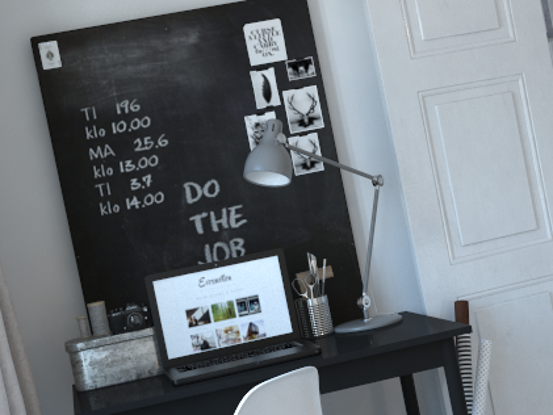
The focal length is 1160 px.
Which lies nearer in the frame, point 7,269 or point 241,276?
point 241,276

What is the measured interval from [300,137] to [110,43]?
71cm

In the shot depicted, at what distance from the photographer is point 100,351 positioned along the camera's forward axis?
358 cm

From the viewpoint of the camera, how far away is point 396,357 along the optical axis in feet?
11.1

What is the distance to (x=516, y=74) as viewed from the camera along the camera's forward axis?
13.6 ft

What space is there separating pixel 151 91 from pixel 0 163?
561 millimetres

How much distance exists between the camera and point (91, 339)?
3591 mm

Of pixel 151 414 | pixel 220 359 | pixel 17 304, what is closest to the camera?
pixel 151 414

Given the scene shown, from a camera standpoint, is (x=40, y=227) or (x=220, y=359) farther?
(x=40, y=227)

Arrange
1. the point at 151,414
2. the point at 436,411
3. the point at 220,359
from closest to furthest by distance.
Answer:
the point at 151,414 → the point at 220,359 → the point at 436,411

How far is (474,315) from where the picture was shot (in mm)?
4038

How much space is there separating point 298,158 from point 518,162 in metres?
0.78

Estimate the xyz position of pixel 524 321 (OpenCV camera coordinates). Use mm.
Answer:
(872, 400, 4092)

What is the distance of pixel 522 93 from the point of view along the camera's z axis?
4.14 meters

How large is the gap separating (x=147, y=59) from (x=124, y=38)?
0.10 m

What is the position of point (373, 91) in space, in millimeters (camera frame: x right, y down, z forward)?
(343, -409, 4138)

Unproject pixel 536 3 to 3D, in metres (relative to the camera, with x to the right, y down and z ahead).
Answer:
(0.92, -0.72, 4.17)

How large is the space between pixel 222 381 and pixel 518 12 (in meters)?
1.79

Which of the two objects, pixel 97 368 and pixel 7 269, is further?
pixel 7 269

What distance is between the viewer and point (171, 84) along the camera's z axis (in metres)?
3.95

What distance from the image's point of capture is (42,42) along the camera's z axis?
3877 mm

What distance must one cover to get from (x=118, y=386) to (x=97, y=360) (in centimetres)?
11

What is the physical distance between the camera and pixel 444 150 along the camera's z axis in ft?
13.2
